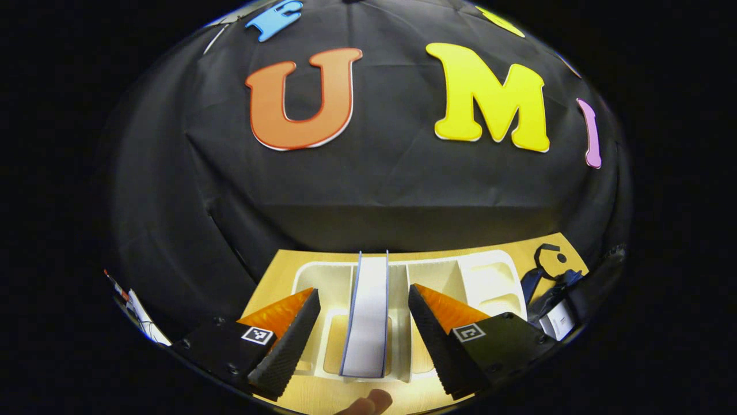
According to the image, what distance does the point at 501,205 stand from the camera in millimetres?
410

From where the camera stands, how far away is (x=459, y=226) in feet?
1.508

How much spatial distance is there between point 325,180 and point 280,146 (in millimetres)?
151

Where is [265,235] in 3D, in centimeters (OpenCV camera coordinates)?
(-34.5, 9.8, 54.1)

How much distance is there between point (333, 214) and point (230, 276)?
55.5 cm

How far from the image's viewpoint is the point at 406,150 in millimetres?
378

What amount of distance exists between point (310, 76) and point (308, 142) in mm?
194

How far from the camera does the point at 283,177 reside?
1.373 feet

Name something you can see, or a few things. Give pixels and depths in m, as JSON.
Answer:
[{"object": "bookshelf", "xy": [495, 276], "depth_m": 0.238}]

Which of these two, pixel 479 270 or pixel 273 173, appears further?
pixel 273 173

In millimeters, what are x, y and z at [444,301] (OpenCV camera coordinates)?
(54, 74, 105)

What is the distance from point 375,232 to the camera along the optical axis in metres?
0.489

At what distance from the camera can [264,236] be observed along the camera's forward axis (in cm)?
54.4

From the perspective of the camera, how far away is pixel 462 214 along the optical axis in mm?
436

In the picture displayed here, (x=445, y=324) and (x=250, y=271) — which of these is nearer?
(x=445, y=324)

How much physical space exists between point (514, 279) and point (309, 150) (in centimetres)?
50.7

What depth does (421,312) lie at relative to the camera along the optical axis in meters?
0.109

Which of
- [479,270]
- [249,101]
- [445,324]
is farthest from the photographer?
[249,101]
